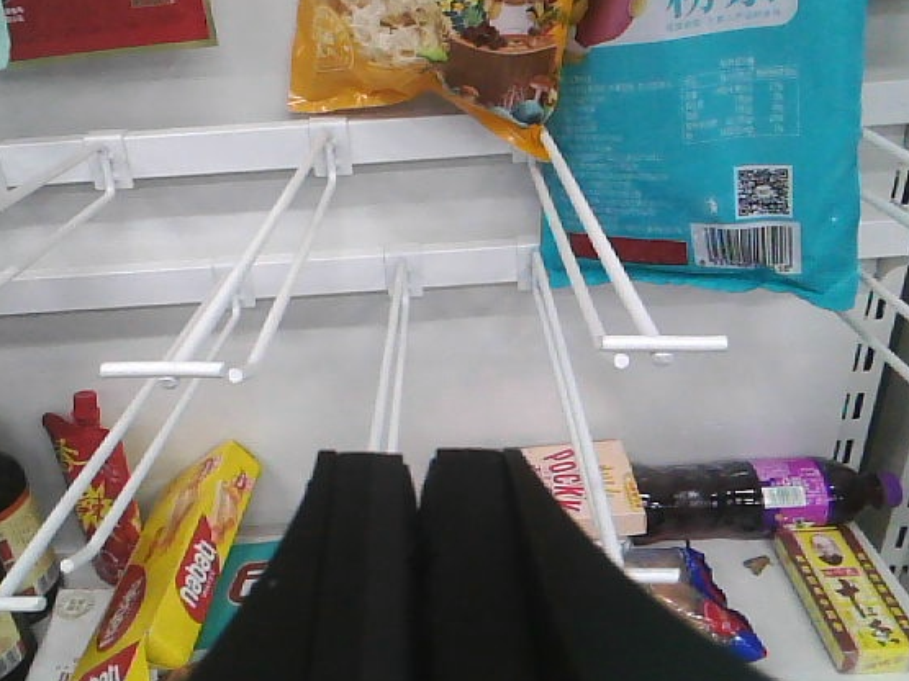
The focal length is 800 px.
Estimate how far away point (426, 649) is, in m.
0.08
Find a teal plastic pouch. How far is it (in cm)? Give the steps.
Position in the image: (705, 125)
Endpoints: (558, 109), (859, 119)
Size in pixels = √((859 − 558)² + (119 − 109)²) = 301 px
Physical size ≈ 15.7 cm
Depth = focal length × physical size / size in pixels = 800 × 15.7 / 301 = 41.7 cm
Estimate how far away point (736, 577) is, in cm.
65.3
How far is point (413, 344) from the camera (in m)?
0.65
